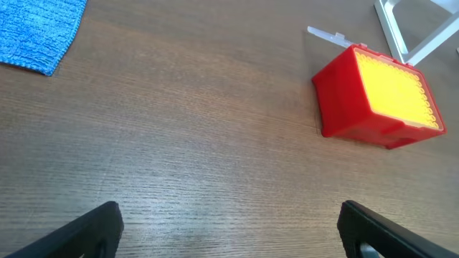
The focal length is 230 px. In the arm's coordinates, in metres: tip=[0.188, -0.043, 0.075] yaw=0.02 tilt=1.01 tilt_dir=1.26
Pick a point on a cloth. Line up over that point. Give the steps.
Cloth: pixel (39, 21)
Spot straight below the gripper: (177, 225)
Offset right in the image ≈ -0.127 m
Offset up in the image ≈ 0.135 m
Image right, in the arm's axes = (cos(yaw), sin(yaw)) = (cos(0.02), sin(0.02)) = (1.000, 0.020)
Image up, in the arm's axes = (-sin(yaw), cos(yaw)) = (-0.020, 1.000)
Move = offset right * image right + offset up * image up = -0.127 * (1.000, 0.020) + 0.135 * (-0.020, 1.000) = (-0.130, 0.132) m
New position = tip + move = (0.188, -0.043) + (-0.130, 0.132) = (0.058, 0.089) m
Length of the move = sqrt((-0.130)^2 + 0.132^2) = 0.185 m
Already lined up (within 0.02 m)? 0.185 >= 0.02, so no
